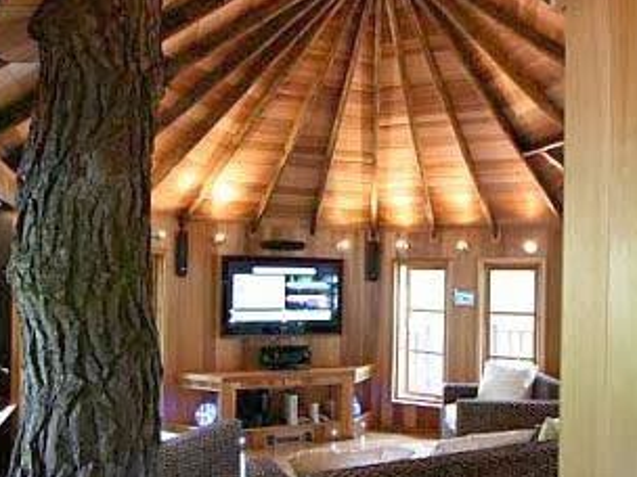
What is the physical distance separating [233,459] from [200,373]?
2095mm

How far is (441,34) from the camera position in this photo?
5226 millimetres

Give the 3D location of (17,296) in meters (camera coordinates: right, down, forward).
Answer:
(-0.93, 0.18, 2.17)

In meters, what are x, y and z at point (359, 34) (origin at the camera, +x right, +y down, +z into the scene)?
(0.33, -1.58, 5.28)

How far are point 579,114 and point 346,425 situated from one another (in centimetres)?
629

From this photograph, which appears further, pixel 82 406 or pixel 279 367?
pixel 279 367

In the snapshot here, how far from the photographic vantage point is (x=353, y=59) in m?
5.49

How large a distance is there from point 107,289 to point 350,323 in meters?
5.42

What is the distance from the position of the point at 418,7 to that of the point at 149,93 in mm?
3181

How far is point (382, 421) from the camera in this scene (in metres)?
7.40

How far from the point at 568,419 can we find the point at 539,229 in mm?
5903

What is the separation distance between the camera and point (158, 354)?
7.42 ft

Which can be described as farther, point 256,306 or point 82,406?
point 256,306

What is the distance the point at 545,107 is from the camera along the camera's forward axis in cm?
489

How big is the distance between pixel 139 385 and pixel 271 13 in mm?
2766

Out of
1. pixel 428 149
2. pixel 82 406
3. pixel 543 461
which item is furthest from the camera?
pixel 428 149

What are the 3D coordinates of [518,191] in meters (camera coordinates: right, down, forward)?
(1.96, -0.46, 6.47)

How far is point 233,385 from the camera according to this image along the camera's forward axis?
655cm

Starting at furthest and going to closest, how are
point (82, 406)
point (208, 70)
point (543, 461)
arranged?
point (208, 70), point (543, 461), point (82, 406)

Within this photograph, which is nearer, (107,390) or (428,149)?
(107,390)

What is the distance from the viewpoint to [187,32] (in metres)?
4.05

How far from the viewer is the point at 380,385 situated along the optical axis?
7428mm

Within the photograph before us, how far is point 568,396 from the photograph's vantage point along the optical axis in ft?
3.56
